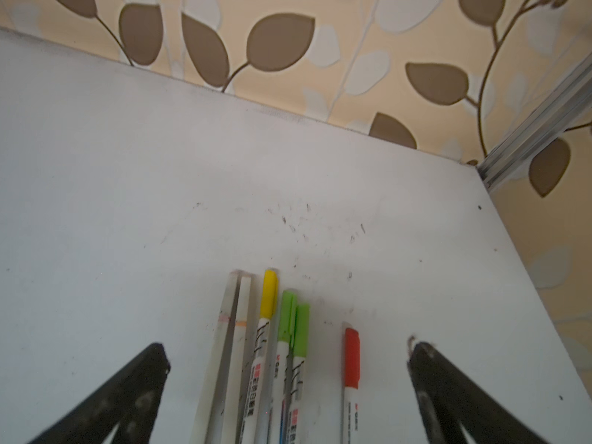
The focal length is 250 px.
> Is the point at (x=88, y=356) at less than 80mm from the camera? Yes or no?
no
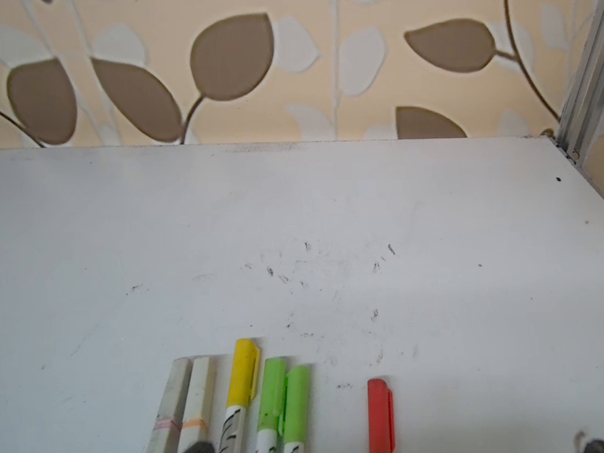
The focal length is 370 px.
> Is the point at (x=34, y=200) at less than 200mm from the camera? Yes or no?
no
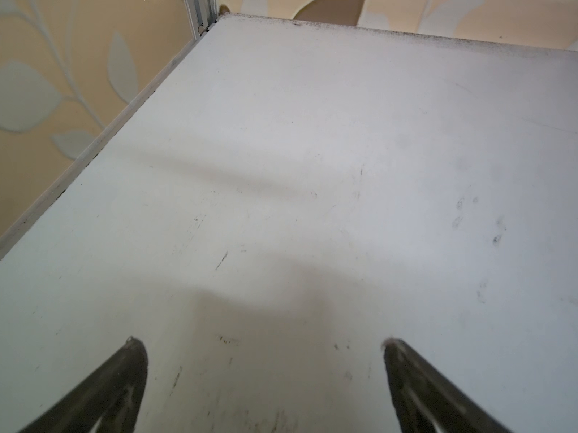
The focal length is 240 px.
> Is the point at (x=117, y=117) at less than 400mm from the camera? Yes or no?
yes
